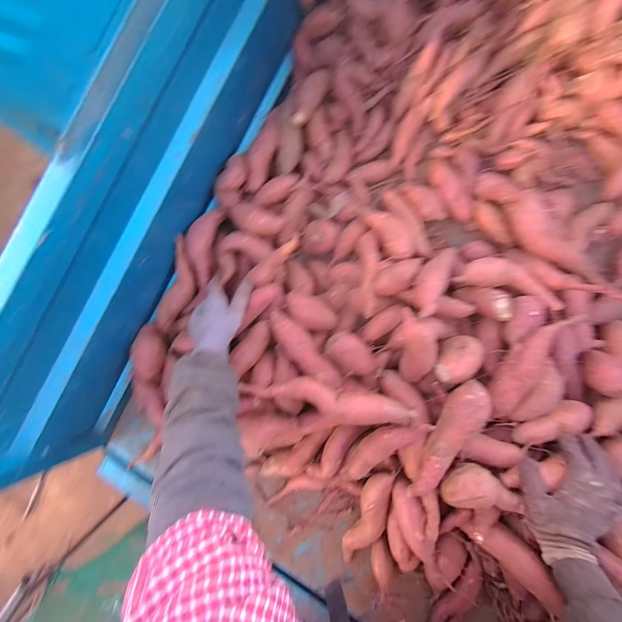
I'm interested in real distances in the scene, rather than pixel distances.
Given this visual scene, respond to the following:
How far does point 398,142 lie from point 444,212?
0.164 m

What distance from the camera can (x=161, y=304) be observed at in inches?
22.78

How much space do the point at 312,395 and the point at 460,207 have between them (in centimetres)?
43.0

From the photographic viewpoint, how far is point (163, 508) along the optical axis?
0.283 meters

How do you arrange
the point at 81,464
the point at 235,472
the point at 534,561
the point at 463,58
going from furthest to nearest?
the point at 81,464, the point at 463,58, the point at 534,561, the point at 235,472

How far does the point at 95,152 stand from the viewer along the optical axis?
1.116 feet

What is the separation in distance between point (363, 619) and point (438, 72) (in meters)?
0.986

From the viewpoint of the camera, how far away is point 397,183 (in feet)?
1.848

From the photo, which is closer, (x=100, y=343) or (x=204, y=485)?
(x=204, y=485)

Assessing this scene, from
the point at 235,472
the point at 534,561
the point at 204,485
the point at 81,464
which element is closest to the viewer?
the point at 204,485

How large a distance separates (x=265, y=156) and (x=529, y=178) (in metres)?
0.482

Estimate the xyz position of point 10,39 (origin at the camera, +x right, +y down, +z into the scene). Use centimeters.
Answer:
(-27.2, -24.6, 26.4)

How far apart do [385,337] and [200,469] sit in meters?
0.328

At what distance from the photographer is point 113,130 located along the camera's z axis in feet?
1.155

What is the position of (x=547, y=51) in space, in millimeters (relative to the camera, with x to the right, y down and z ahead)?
(383, -419, 471)

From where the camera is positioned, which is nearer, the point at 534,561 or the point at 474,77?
the point at 534,561

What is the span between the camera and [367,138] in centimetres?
57.7

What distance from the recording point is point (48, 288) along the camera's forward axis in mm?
372

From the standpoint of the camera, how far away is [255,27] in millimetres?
511

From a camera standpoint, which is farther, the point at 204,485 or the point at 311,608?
the point at 311,608

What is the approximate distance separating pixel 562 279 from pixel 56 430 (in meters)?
0.869

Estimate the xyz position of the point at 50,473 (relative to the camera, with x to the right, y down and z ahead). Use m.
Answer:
(-1.156, 0.722, 1.291)

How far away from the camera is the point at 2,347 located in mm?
348
